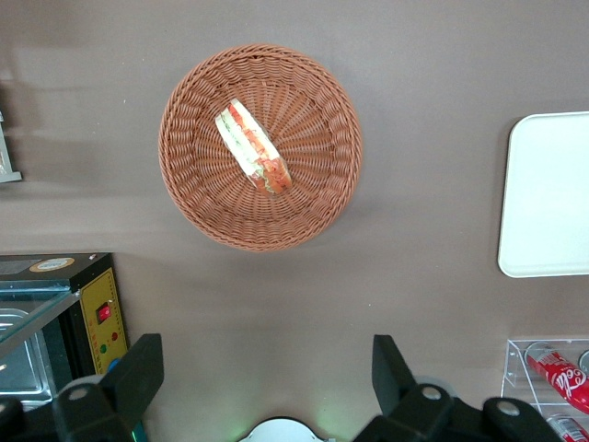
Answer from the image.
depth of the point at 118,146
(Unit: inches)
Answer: About 22.5 inches from the camera.
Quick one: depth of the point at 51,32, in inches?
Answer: It's roughly 20.9 inches from the lens.
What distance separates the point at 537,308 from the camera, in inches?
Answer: The point at 537,308 sits about 24.6 inches away.
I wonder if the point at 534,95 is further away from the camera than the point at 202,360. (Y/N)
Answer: N
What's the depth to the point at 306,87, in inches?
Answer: Maybe 20.3 inches.
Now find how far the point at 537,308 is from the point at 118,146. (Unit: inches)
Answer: I get 30.1 inches.
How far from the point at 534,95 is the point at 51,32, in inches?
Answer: ~28.7 inches
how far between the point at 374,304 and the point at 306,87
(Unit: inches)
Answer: About 14.9 inches apart.
